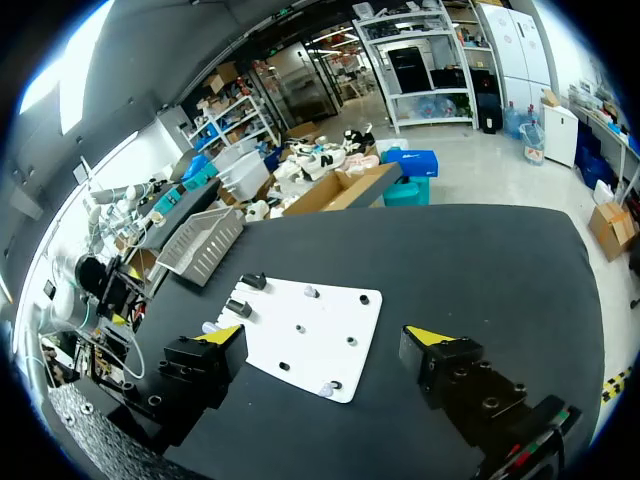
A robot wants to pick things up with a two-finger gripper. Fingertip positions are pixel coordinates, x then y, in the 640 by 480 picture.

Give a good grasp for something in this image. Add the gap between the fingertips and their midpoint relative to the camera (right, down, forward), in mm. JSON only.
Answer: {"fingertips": [[255, 272], [258, 297]], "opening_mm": 67, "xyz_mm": [-130, 64, 386]}

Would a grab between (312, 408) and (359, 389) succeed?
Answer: No

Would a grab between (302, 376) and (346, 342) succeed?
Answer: No

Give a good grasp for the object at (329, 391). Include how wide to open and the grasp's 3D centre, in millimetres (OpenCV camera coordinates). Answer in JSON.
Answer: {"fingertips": [[314, 407], [346, 369]], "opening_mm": 65, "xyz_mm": [7, 167, 216]}

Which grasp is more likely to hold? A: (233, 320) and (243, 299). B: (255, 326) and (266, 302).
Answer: A

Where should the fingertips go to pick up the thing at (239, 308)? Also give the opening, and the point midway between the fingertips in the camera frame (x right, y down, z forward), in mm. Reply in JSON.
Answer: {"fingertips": [[236, 324], [249, 298]], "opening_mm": 56, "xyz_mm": [-147, 109, 352]}

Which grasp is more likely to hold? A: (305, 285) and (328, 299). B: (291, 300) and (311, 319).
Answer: A

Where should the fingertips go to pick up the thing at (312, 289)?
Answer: [[303, 303], [323, 286]]

